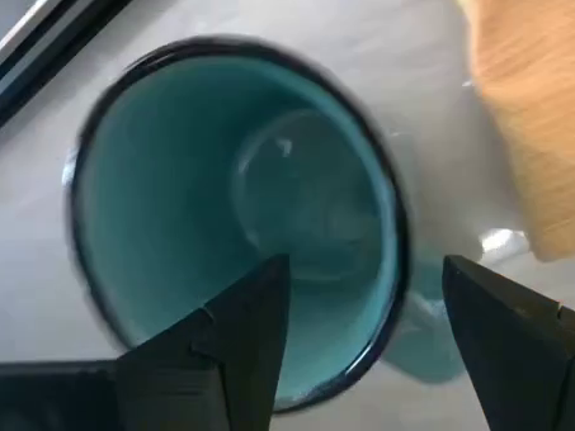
| the handle at pixel <427, 350> range from camera | 21 cm |
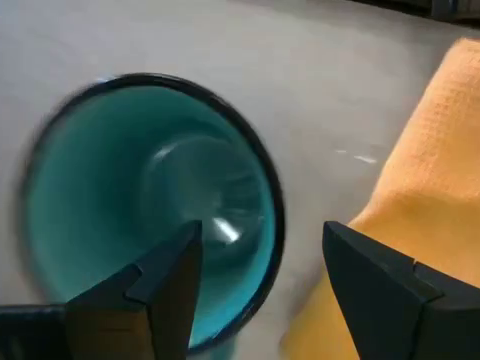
| the teal mug at pixel <152, 200> range from camera | 21 cm |
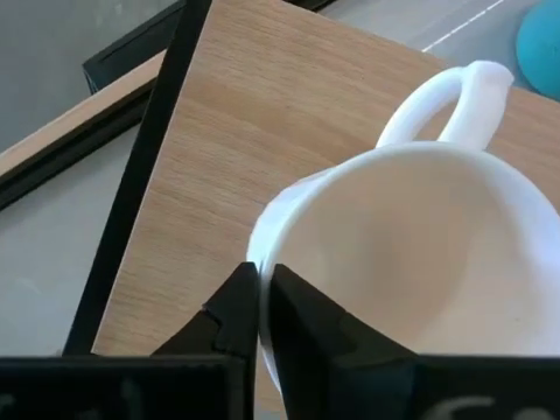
| the shelf board at pixel <236, 139> range from camera | 19 cm |
